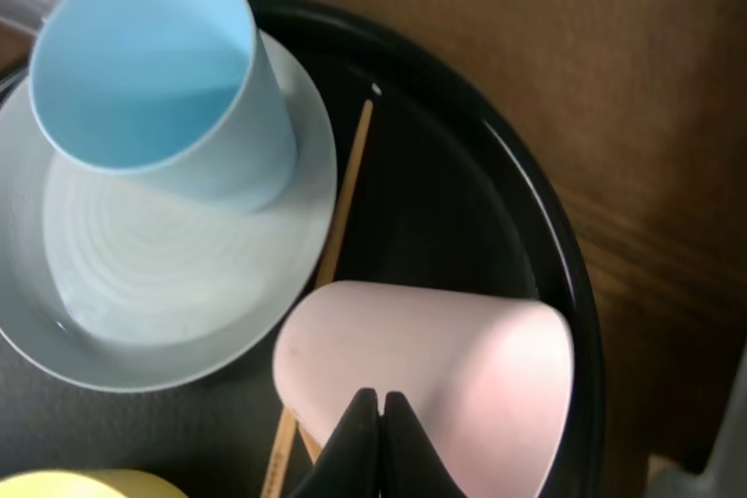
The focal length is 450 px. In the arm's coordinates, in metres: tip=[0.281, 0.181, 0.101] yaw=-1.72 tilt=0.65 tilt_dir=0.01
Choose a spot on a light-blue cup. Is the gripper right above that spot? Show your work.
Light-blue cup: pixel (158, 101)
Spot straight below the gripper: (406, 377)
Gap right in the image ≈ -0.099 m
Gap up in the image ≈ 0.112 m
Image right, in the arm's axes = (cos(yaw), sin(yaw)) = (cos(-1.72), sin(-1.72)) = (-0.149, -0.989)
Image up, in the arm's axes = (-sin(yaw), cos(yaw)) = (0.989, -0.149)
Move = gap right * image right + gap up * image up = -0.099 * (-0.149, -0.989) + 0.112 * (0.989, -0.149) = (0.126, 0.081) m
Target = tip + move = (0.281, 0.181) + (0.126, 0.081) = (0.407, 0.262) m
Length of the move = sqrt(0.126^2 + 0.081^2) = 0.150 m
Lined up (within 0.02 m)? 0.150 >= 0.02, so no
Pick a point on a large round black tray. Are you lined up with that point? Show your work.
Large round black tray: pixel (459, 227)
Spot straight below the gripper: (406, 377)
Gap right in the image ≈ 0.025 m
Gap up in the image ≈ 0.068 m
Image right, in the arm's axes = (cos(yaw), sin(yaw)) = (cos(-1.72), sin(-1.72)) = (-0.149, -0.989)
Image up, in the arm's axes = (-sin(yaw), cos(yaw)) = (0.989, -0.149)
Move = gap right * image right + gap up * image up = 0.025 * (-0.149, -0.989) + 0.068 * (0.989, -0.149) = (0.064, -0.035) m
Target = tip + move = (0.281, 0.181) + (0.064, -0.035) = (0.345, 0.146) m
Length of the move = sqrt(0.064^2 + (-0.035)^2) = 0.073 m
Lined up (within 0.02 m)? 0.073 >= 0.02, so no
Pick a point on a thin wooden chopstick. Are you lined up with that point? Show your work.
Thin wooden chopstick: pixel (275, 472)
Spot straight below the gripper: (406, 377)
Gap right in the image ≈ -0.058 m
Gap up in the image ≈ -0.042 m
Image right, in the arm's axes = (cos(yaw), sin(yaw)) = (cos(-1.72), sin(-1.72)) = (-0.149, -0.989)
Image up, in the arm's axes = (-sin(yaw), cos(yaw)) = (0.989, -0.149)
Move = gap right * image right + gap up * image up = -0.058 * (-0.149, -0.989) + (-0.042) * (0.989, -0.149) = (-0.033, 0.064) m
Target = tip + move = (0.281, 0.181) + (-0.033, 0.064) = (0.248, 0.245) m
Length of the move = sqrt((-0.033)^2 + 0.064^2) = 0.072 m
Lined up (within 0.02 m)? 0.072 >= 0.02, so no
